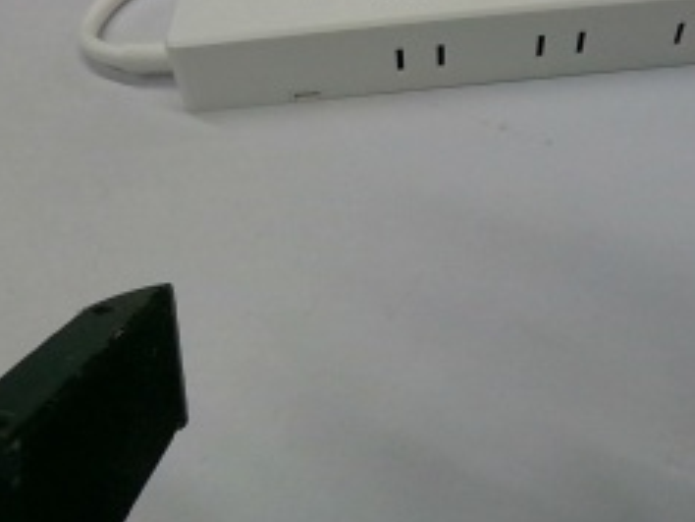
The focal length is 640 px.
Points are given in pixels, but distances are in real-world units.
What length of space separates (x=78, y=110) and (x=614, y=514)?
0.656 ft

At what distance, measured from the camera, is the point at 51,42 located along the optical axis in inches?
9.92

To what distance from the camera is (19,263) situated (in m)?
0.178

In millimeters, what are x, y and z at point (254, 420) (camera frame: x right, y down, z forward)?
(-19, 34, 138)

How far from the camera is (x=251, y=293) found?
161 millimetres

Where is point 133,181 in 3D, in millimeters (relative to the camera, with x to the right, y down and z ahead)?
(-62, -23, 194)

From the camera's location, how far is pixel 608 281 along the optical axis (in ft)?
0.489

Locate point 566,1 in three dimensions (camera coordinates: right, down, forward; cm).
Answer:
(6.6, -7.8, 18.7)

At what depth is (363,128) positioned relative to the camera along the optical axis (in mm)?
198

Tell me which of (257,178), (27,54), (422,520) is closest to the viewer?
(422,520)

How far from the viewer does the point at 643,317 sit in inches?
5.57

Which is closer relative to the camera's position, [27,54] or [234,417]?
[234,417]

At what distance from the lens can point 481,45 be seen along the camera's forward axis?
19.5cm

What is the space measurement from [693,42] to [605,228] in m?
0.082

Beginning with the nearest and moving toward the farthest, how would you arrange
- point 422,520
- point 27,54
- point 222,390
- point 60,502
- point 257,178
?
point 60,502, point 422,520, point 222,390, point 257,178, point 27,54

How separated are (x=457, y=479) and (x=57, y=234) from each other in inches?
5.02

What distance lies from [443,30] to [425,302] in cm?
8.9

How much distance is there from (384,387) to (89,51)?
0.555 ft

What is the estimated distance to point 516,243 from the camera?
0.526ft

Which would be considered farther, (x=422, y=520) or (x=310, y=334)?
(x=310, y=334)

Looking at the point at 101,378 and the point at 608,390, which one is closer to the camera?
the point at 101,378

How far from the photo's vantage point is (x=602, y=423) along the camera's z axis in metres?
0.127

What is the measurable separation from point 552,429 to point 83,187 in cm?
14.7
